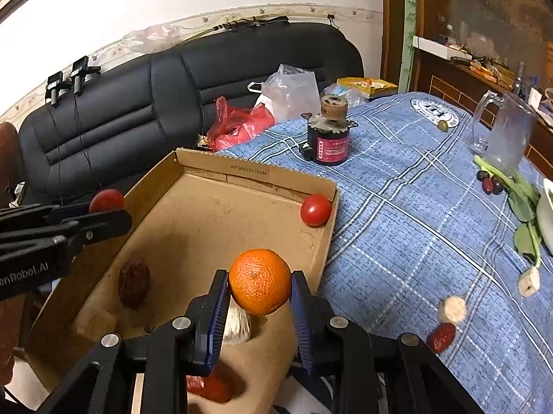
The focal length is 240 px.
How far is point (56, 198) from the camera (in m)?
0.874
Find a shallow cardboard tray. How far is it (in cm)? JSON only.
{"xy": [200, 209], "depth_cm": 26.3}
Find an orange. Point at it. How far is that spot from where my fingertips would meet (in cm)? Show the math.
Where the fingertips would meet: at (260, 281), depth ≈ 12.9 cm
Orange: at (259, 274), depth ≈ 10.6 cm
Forward = object depth − fingertip depth = 10.6 − 12.9 = -2.3 cm
Right of the fingertips ≈ -0.1 cm
Down from the fingertips ≈ -1.0 cm
Distance = √(forward² + right² + down²) = √((-2.3)² + (-0.1)² + (-1.0)²) = 2.5 cm
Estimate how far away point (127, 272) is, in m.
0.184
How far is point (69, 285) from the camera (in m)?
0.176
